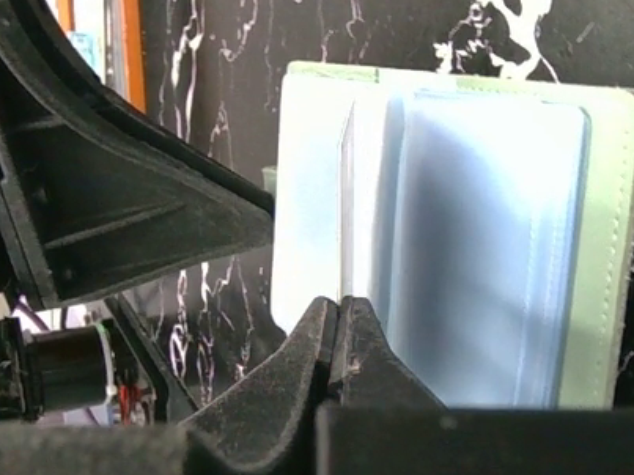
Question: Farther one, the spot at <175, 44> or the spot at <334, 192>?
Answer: the spot at <175, 44>

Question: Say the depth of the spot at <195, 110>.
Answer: 36.8cm

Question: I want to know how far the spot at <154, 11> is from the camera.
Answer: 41.2cm

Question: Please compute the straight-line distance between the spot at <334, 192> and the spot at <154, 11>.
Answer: 24.7cm

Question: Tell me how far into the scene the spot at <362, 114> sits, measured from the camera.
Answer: 20.1cm

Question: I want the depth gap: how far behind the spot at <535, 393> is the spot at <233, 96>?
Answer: 16.7cm

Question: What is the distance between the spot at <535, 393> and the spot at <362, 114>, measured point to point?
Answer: 9.4cm

